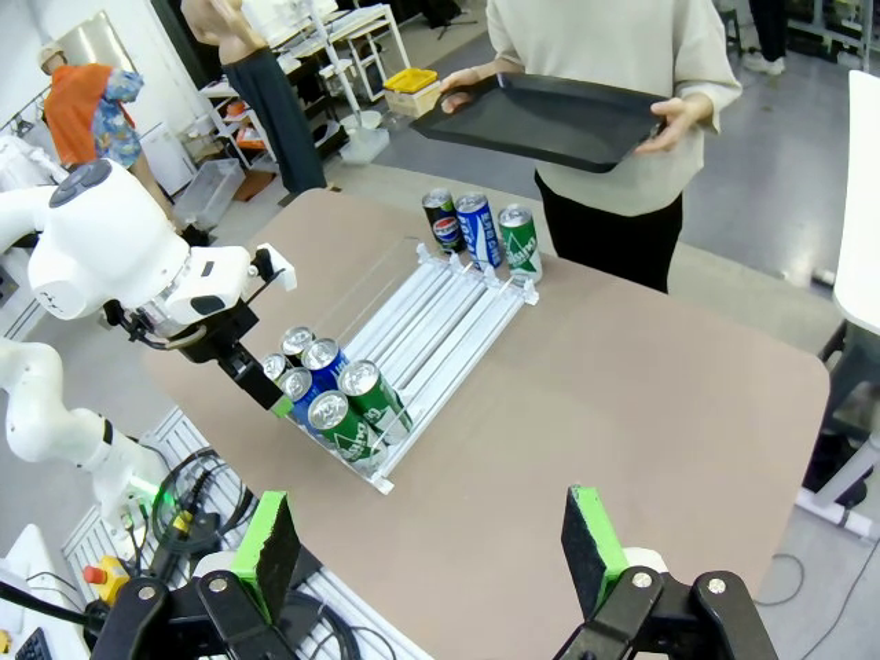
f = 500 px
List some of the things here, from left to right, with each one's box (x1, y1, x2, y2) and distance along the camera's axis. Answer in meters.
1. mannequin: [40, 43, 173, 224]; 2.051 m
2. red emergency stop button: [82, 566, 107, 584]; 0.710 m
3. clear plastic bin: [175, 160, 245, 231]; 3.070 m
4. mannequin: [182, 0, 327, 195]; 2.048 m
5. white table: [199, 4, 410, 168]; 2.742 m
6. blue soda can: [280, 367, 323, 437]; 0.600 m
7. blue soda can: [301, 338, 349, 392]; 0.617 m
8. green soda can: [308, 390, 386, 470]; 0.560 m
9. white can rack: [315, 239, 539, 494]; 0.798 m
10. green soda can: [338, 360, 412, 446]; 0.574 m
11. yellow plastic tray: [384, 67, 439, 94]; 3.134 m
12. black soda can: [422, 188, 466, 253]; 0.799 m
13. blue soda can: [455, 192, 503, 270]; 0.750 m
14. green soda can: [499, 204, 543, 283]; 0.700 m

